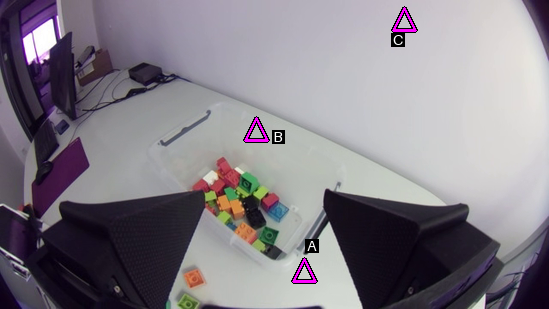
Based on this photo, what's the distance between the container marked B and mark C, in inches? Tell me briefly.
Approximately 16.1 inches.

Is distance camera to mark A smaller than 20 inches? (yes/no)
Yes.

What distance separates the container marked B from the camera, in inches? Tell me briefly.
Roughly 14.0 inches.

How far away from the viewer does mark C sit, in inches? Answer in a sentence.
Its depth is about 11.0 inches.

